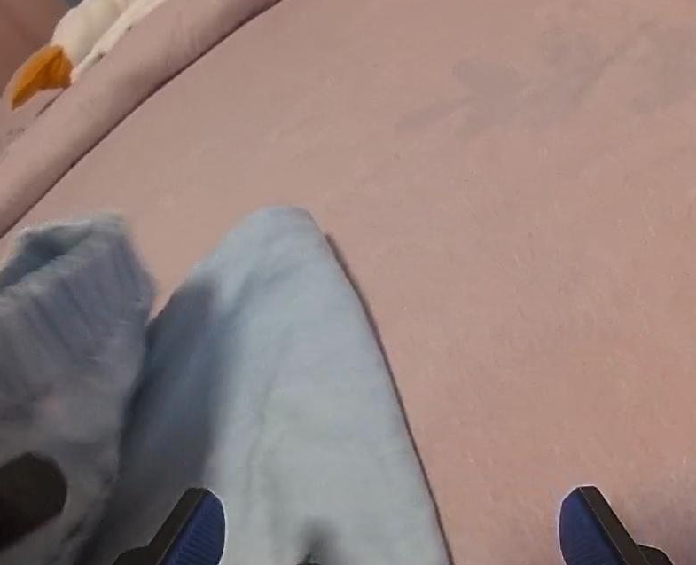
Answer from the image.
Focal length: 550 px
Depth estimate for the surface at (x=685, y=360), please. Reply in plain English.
That's 12.1 centimetres.
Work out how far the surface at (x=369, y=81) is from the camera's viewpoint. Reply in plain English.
It's about 30.9 centimetres away.
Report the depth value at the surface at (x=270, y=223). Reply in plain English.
Looks like 21.0 centimetres.
